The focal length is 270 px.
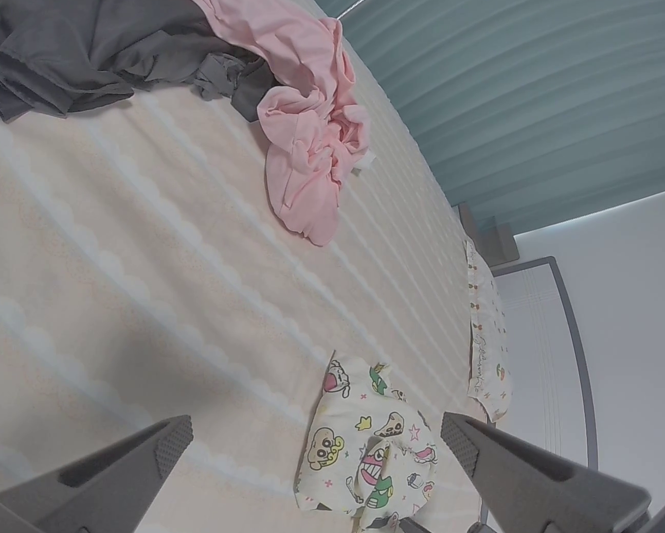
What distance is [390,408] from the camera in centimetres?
31.9

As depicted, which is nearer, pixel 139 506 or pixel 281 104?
pixel 139 506

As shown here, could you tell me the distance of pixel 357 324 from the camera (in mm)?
392

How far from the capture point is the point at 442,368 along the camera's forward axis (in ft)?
2.052

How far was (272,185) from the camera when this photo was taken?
31.5 cm

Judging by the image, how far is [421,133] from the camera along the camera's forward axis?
4.537 ft

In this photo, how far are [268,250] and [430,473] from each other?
0.404 metres

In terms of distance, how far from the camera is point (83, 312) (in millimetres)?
141

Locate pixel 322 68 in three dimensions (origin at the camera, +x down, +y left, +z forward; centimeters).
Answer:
(-24.7, 0.9, 29.2)

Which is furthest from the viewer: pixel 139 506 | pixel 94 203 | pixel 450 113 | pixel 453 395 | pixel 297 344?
pixel 450 113

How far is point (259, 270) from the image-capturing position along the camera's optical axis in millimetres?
282

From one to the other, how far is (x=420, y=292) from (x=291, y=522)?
1.759 ft

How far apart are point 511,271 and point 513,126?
0.816 metres

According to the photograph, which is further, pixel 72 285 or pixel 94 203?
pixel 94 203

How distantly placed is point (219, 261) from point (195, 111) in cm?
18.9

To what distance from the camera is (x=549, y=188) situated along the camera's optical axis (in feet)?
4.428

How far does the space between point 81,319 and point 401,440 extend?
1.242ft

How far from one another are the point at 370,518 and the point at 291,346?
24.7 centimetres

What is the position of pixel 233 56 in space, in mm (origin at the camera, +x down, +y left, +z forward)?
(-269, 119, 276)

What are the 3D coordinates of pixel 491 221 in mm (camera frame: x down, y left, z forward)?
(-317, -1071, 1655)

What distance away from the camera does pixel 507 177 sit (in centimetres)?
140.7

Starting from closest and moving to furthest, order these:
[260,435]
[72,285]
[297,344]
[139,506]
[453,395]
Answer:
[139,506], [72,285], [260,435], [297,344], [453,395]

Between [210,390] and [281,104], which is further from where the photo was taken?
[281,104]
